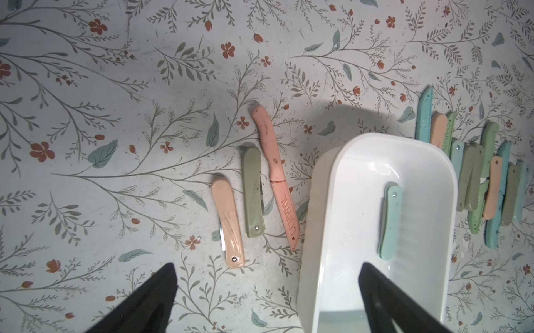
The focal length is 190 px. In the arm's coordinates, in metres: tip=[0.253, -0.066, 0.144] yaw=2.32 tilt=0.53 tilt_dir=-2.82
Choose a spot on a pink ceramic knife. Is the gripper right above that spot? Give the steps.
Pink ceramic knife: pixel (260, 116)
Spot straight below the gripper: (240, 212)
Gap right in the image ≈ 0.022 m
Gap up in the image ≈ 0.107 m
Image right, in the arm's axes = (cos(yaw), sin(yaw)) = (cos(2.32), sin(2.32)) = (-0.681, 0.732)
Image up, in the arm's axes = (-sin(yaw), cos(yaw)) = (-0.732, -0.681)
Move = gap right × image right + gap up × image up = 0.022 × (-0.681, 0.732) + 0.107 × (-0.732, -0.681) = (-0.093, -0.057) m
Target = tip + move = (0.253, -0.066) + (-0.093, -0.057) = (0.160, -0.123) m
Distance to move = √((-0.093)² + (-0.057)²) = 0.109 m
Lined up (within 0.02 m)? 0.109 ≥ 0.02, so no
